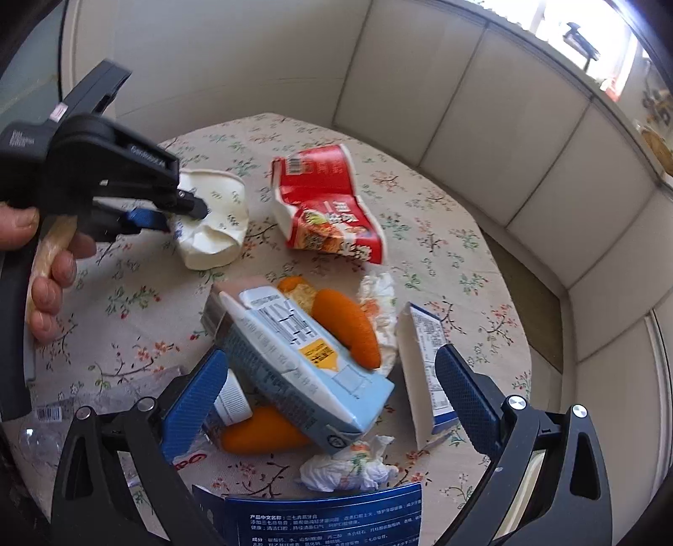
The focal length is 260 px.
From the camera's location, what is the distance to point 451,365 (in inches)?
3.62

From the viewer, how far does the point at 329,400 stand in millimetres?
115

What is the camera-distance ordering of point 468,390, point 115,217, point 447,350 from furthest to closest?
point 115,217
point 447,350
point 468,390

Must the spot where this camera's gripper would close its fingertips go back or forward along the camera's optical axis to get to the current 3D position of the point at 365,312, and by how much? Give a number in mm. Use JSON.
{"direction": "forward", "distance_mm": 60}

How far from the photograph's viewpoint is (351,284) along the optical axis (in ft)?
0.765

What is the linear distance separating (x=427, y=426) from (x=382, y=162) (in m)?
0.375

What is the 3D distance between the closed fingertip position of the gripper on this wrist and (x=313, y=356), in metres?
0.015

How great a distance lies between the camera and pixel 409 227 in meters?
0.298

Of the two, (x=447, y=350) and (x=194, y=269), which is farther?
(x=194, y=269)

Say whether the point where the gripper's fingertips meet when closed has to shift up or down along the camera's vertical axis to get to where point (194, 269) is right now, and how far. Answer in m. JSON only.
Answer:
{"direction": "up", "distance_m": 0.044}

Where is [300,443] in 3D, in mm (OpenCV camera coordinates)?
(-18, 96, 128)

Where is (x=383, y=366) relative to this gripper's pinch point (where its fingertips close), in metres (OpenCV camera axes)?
(0.034, 0.024, 0.038)

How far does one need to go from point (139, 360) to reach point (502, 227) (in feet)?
3.512

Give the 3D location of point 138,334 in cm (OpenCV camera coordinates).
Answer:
(-14.8, 4.2, 15.3)

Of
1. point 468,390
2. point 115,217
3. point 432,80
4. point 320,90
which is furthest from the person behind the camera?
point 320,90

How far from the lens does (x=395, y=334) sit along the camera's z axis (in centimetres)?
17.9

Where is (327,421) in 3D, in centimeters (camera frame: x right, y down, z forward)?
(-0.2, 7.0, 11.3)

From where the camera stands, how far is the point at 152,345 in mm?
153

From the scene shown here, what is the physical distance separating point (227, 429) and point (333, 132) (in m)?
0.454

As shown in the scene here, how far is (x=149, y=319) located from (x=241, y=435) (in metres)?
0.115

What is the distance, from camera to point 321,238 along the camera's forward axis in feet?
0.661

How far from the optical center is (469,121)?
65.1cm

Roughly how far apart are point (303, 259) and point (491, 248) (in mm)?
862

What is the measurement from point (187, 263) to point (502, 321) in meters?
0.337

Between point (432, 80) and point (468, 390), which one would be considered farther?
point (432, 80)

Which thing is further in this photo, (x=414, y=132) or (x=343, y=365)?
(x=414, y=132)

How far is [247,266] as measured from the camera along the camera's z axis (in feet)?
0.713
